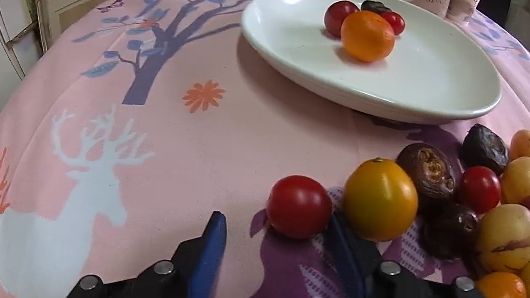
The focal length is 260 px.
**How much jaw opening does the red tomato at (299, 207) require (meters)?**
0.029 m

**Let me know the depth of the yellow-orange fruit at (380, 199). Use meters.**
0.098 m

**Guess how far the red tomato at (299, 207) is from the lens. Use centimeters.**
10.8 cm

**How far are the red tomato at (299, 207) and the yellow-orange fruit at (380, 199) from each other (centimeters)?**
3.4 cm

